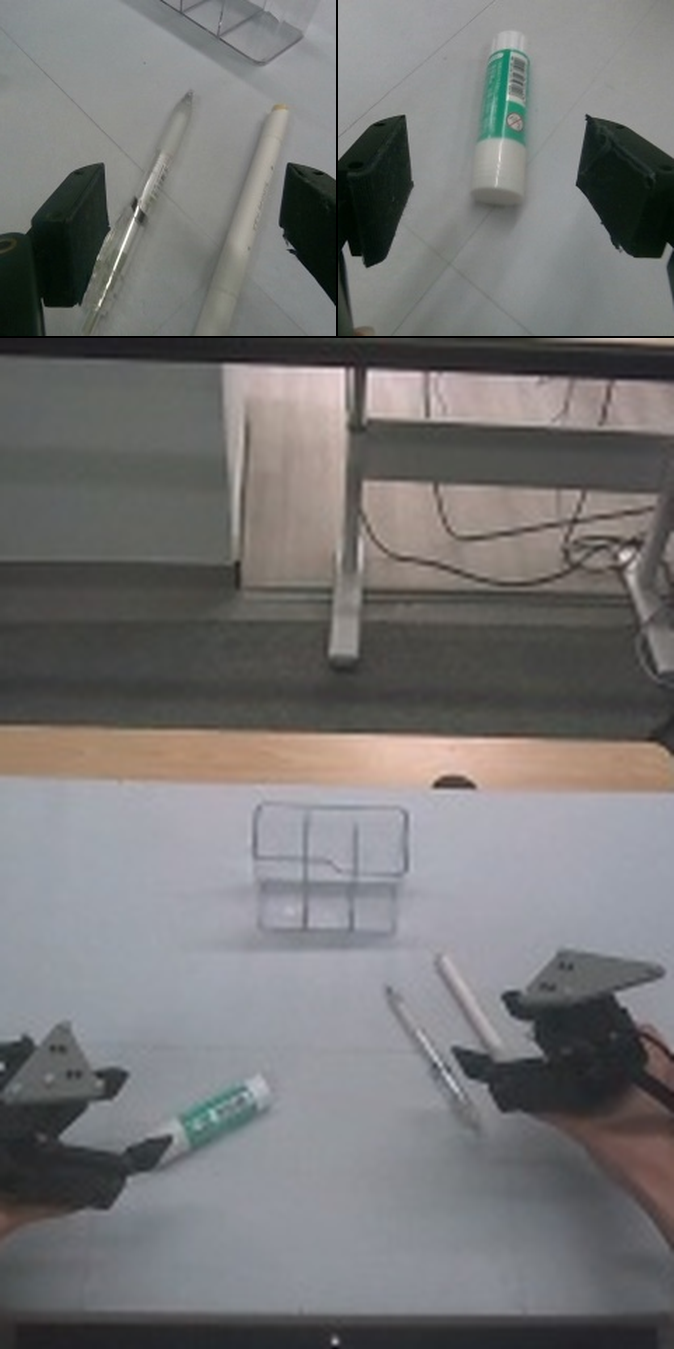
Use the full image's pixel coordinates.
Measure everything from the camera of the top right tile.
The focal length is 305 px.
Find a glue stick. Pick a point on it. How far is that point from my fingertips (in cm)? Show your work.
Where the fingertips would meet: at (488, 154), depth ≈ 10.8 cm
Glue stick: at (501, 118), depth ≈ 14.9 cm
Ahead = object depth - fingertip depth = 14.9 - 10.8 = 4.1 cm
Right of the fingertips ≈ 0.8 cm
Down from the fingertips ≈ -2.0 cm
Straight-line distance = √(ahead² + right² + down²) = √(4.1² + 0.8² + (-2.0)²) = 4.6 cm
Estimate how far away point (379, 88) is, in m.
0.185
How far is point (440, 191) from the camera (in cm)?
16.0
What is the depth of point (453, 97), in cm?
18.4
